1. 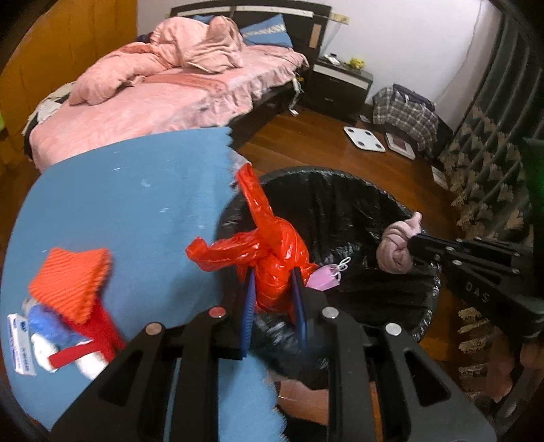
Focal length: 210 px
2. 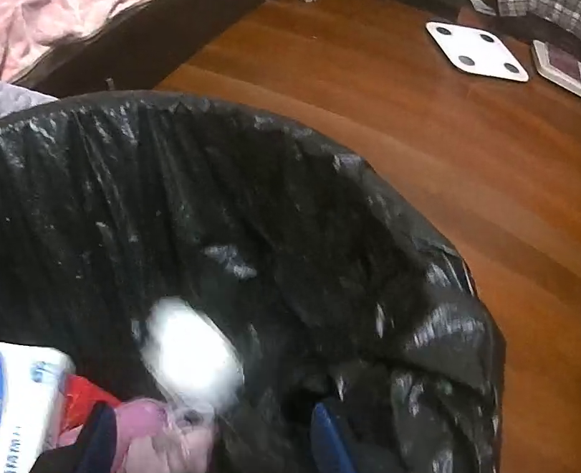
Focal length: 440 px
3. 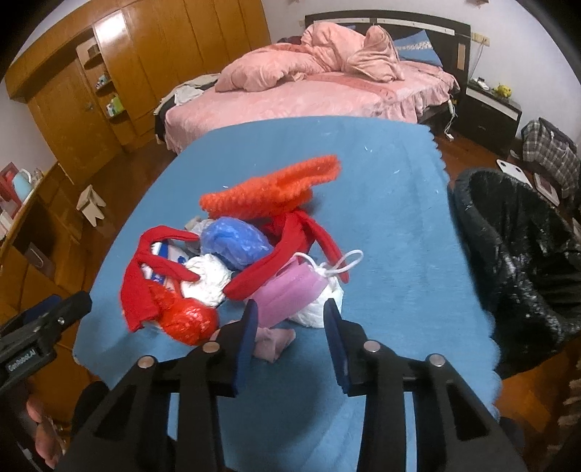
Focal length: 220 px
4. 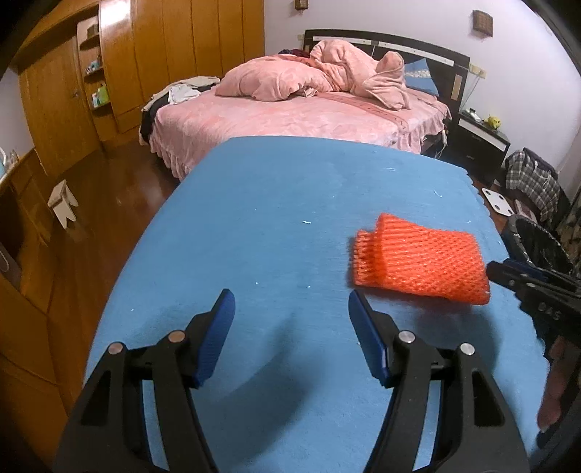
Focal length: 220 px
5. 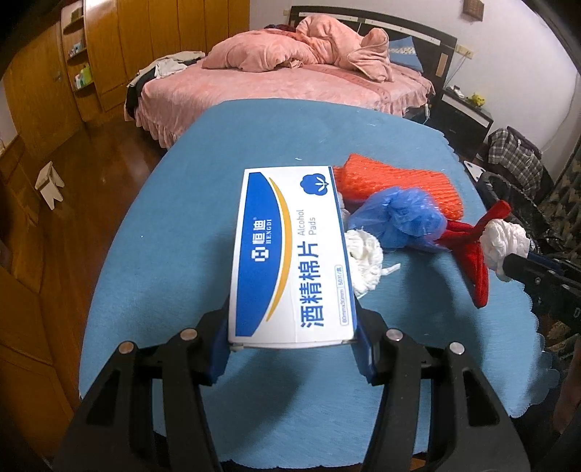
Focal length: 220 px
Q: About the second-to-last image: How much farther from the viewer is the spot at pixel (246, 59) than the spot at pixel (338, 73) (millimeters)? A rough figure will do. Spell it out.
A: One thousand five hundred two millimetres.
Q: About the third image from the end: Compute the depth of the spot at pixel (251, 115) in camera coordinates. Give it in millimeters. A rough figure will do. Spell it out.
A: Six hundred fifty-four millimetres.
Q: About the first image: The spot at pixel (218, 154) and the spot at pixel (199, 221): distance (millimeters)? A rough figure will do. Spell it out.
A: One hundred fifty-seven millimetres.
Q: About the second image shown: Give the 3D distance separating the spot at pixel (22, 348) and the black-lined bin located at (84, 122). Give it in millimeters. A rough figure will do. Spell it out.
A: One hundred fifty-seven millimetres.
